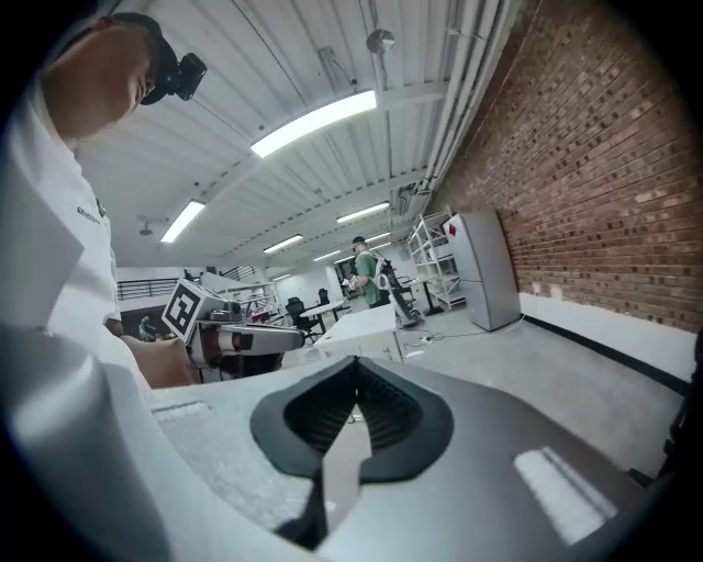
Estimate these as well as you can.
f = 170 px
<question>Which object has the greater depth, the spot at <481, 211> or the spot at <445, 266>?</question>
<answer>The spot at <445, 266></answer>
<question>the depth at the spot at <240, 159>?</question>
<answer>Approx. 1.50 m</answer>
<question>is the spot at <385, 135> nearer to camera compared to the spot at <350, 195></question>
<answer>Yes</answer>
<question>Is the spot at <462, 138> more in the foreground than the spot at <448, 175>?</question>
<answer>Yes</answer>
<question>I'm wondering how far the spot at <240, 159> is from the spot at <462, 138>.</question>
<answer>Approx. 2.82 m</answer>
